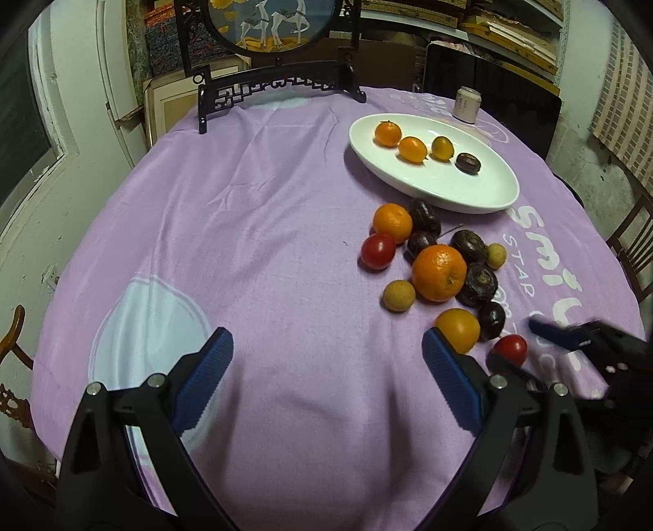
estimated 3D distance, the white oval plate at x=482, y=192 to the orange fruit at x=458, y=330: 23.2 cm
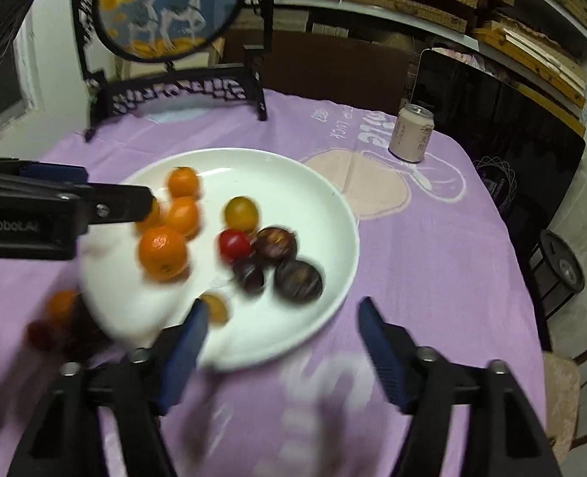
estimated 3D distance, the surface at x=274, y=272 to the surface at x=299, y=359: 7.1 cm
